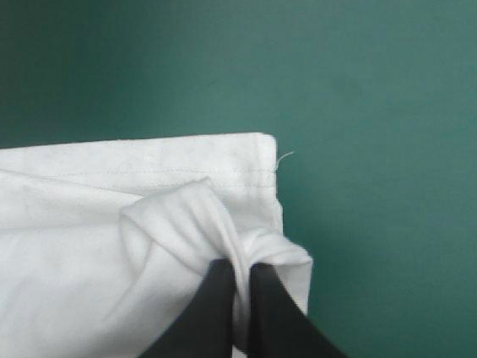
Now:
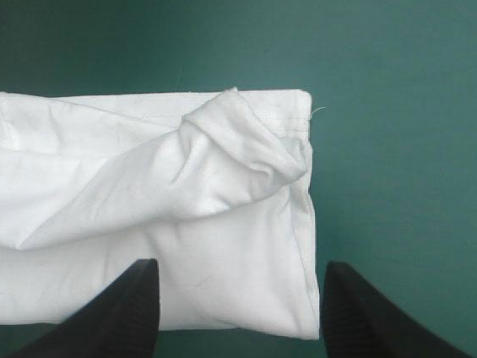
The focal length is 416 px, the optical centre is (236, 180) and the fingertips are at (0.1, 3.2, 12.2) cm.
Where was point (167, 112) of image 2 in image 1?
[90, 168]
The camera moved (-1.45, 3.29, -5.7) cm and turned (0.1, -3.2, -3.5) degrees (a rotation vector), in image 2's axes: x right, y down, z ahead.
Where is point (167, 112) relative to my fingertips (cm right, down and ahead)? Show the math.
Same point in image 1: (90, 168)
Lens distortion: small
Without the rotation = (90, 168) rotated by (-0.1, 3.2, 3.5) degrees = (117, 161)
Disparity in x = 117 - 167 = -50 px
Pixels from centre = 117 - 236 = -119 px
Depth = (focal length · move right - pixels from centre · move ahead) / disparity = (416 · (-1.45) - (-119) · (-5.7)) / (-50) = (-603.2 - 678.3) / (-50) = -1281.5 / (-50) = 25.6 cm
Right of the camera = (x - centre x) · depth / focal length = (167 - 236) · 25.6 / 416 = -4.2 cm
Down from the camera = (y - centre y) · depth / focal length = (112 - 180) · 25.6 / 416 = -4.2 cm
From the fingertips = (right, down, depth) - fingertips = (-4.2, -4.2, 25.6) - (0.1, 3.2, 12.2) = (-4.3, -7.4, 13.4) cm
Between the fingers? no
